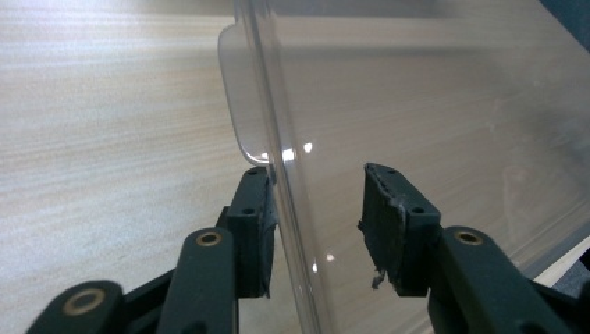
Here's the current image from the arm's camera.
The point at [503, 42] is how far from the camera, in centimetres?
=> 34.9
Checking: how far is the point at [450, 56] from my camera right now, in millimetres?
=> 280
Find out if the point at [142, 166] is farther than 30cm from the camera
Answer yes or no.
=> No.
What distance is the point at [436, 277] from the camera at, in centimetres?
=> 7.1
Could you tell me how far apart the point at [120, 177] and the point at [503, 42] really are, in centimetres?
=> 41.5
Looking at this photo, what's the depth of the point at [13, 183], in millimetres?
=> 107
